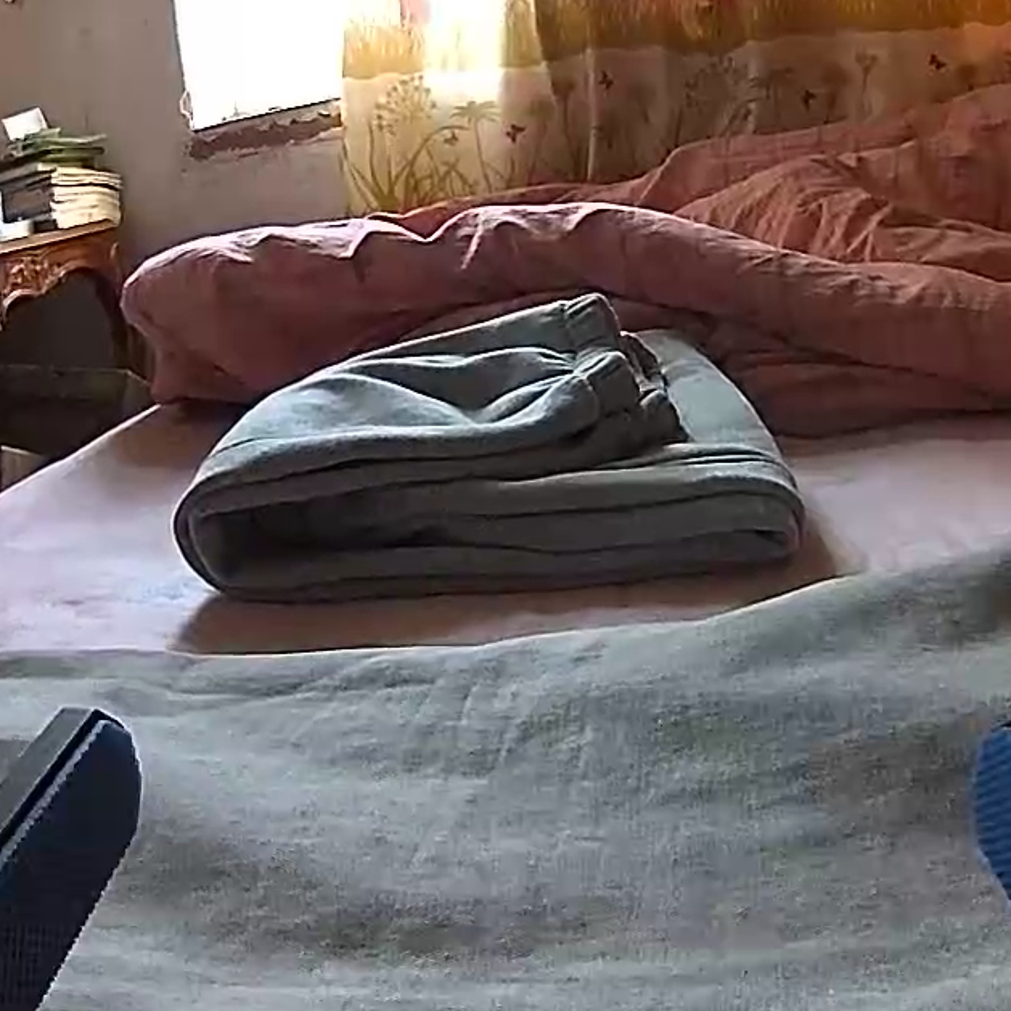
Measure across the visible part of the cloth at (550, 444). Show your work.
Real size ≈ 28.5 cm
Endpoints: (191, 483), (758, 422)
Size in the image = √((758 - 191)² + (483 - 422)²) = 570 px
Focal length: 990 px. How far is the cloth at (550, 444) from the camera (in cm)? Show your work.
Depth = focal length × real size / size in the image = 990 × 28.5 / 570 = 49.5 cm
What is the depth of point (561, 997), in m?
0.191
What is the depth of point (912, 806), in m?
0.231
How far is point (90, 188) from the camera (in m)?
1.516
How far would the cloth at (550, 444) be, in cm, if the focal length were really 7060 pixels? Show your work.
Depth = focal length × real size / size in the image = 7060 × 28.5 / 570 = 353.0 cm
